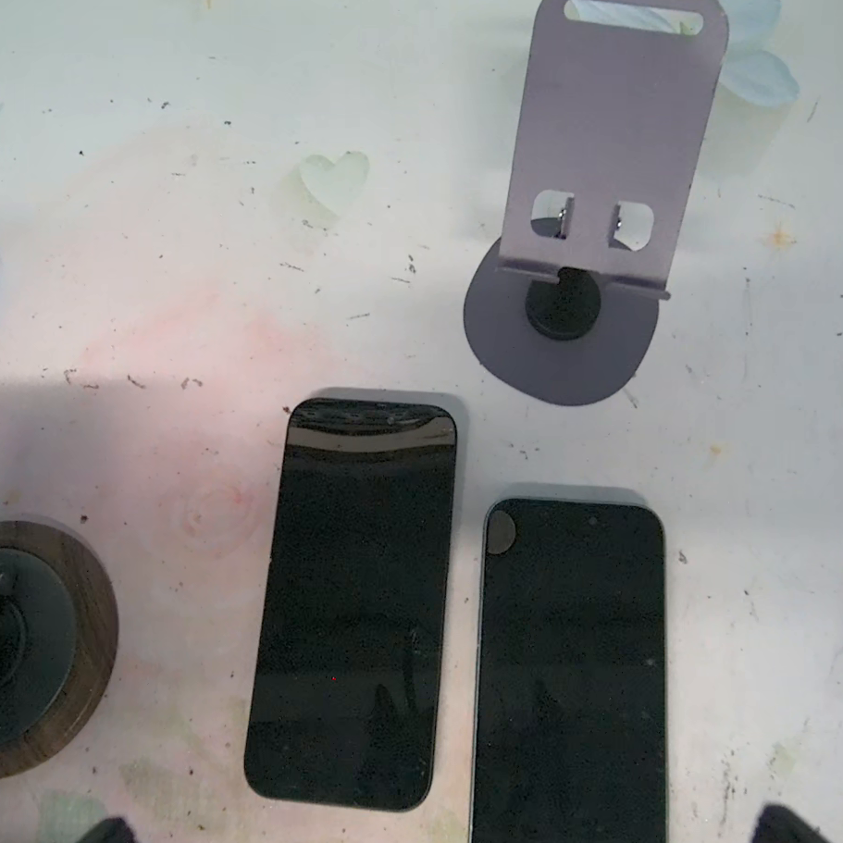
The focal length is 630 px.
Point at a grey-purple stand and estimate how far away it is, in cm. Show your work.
Position in the image: (601, 81)
Opposite edges: (512, 169), (684, 212)
Size in the image = √((684 − 512)² + (212 − 169)²) = 177 px
Actual size ≈ 5.9 cm
Distance from the camera = focal length × actual size / size in the image = 630 × 5.9 / 177 = 21.0 cm
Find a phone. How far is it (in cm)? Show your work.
Position in the image: (341, 725)
Opposite edges: (266, 594), (444, 610)
Size in the image = √((444 − 266)² + (610 − 594)²) = 179 px
Actual size ≈ 7.1 cm
Distance from the camera = focal length × actual size / size in the image = 630 × 7.1 / 179 = 25.0 cm
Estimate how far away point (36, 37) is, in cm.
32.9
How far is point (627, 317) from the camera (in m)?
0.281
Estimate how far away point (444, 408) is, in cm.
27.4
